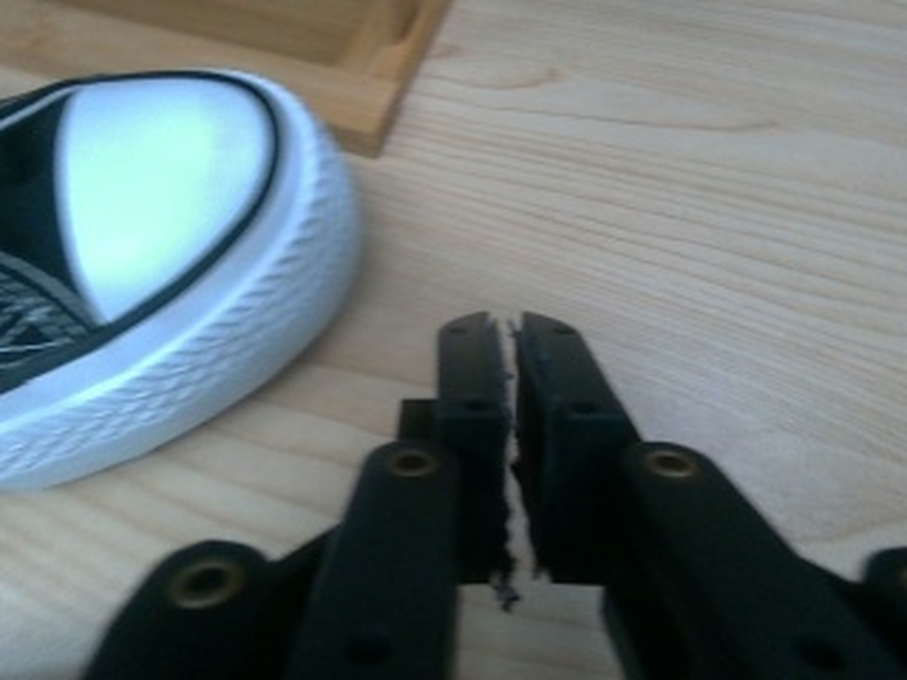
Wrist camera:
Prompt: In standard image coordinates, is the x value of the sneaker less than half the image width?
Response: yes

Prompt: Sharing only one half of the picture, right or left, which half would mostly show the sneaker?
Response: left

